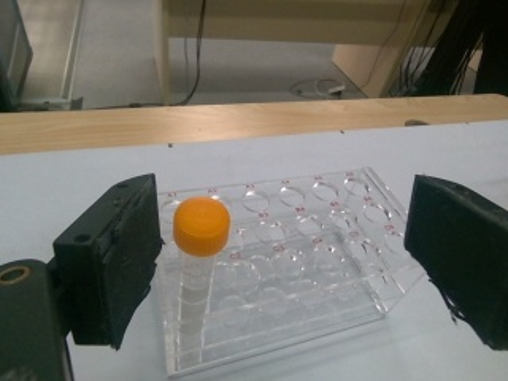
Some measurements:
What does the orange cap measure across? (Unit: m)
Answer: Maybe 0.020 m.
